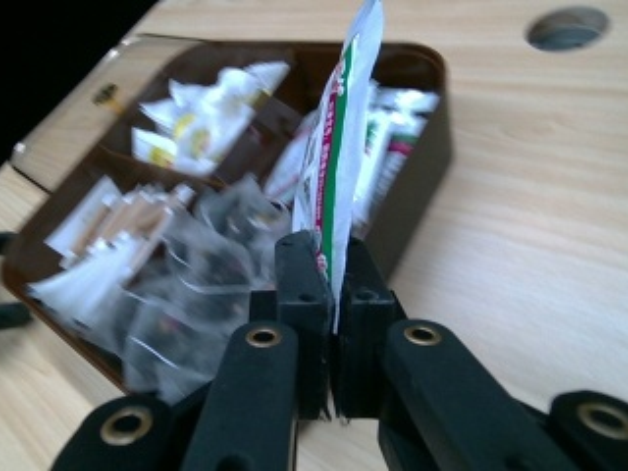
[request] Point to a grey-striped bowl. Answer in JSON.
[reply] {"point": null}
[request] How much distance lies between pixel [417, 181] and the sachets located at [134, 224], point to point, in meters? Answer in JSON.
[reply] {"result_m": 0.185}
